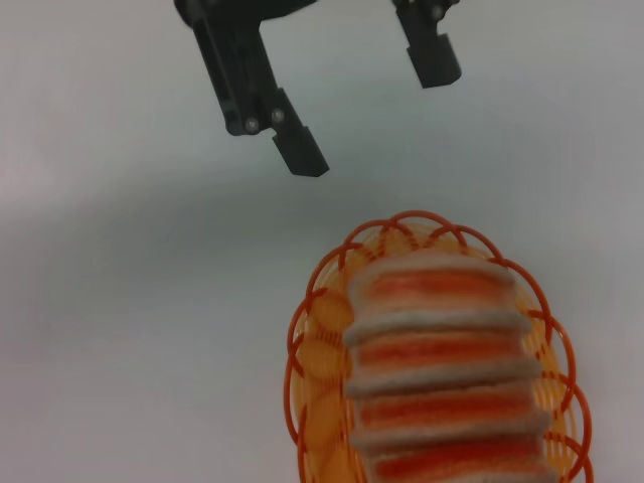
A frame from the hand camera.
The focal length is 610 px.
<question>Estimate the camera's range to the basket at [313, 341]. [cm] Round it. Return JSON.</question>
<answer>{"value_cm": 32}</answer>
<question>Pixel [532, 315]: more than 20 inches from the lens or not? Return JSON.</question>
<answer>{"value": false}</answer>
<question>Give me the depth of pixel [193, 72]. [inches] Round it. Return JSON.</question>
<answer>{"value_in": 15}</answer>
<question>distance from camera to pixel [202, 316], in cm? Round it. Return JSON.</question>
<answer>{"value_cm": 32}</answer>
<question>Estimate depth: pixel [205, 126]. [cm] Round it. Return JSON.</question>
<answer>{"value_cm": 36}</answer>
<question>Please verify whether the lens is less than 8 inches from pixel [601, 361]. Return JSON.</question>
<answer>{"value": false}</answer>
